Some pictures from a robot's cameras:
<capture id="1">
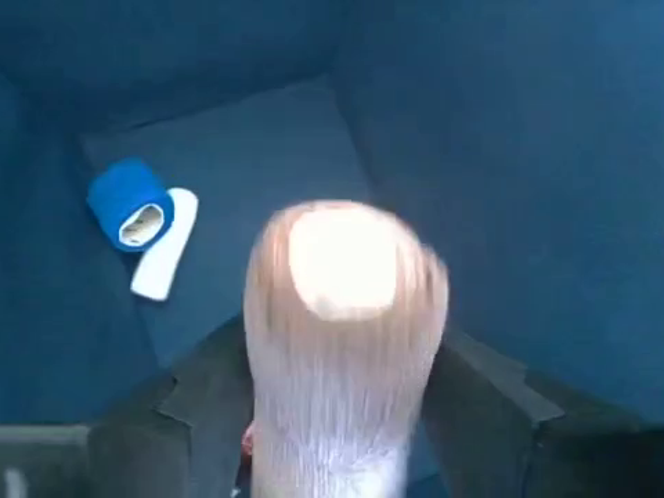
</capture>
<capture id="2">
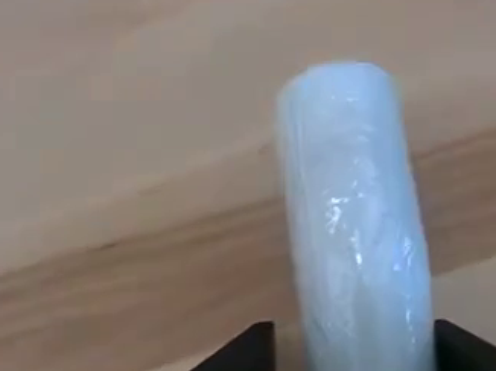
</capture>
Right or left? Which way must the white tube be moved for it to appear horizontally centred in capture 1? Right
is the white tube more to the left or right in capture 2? Right
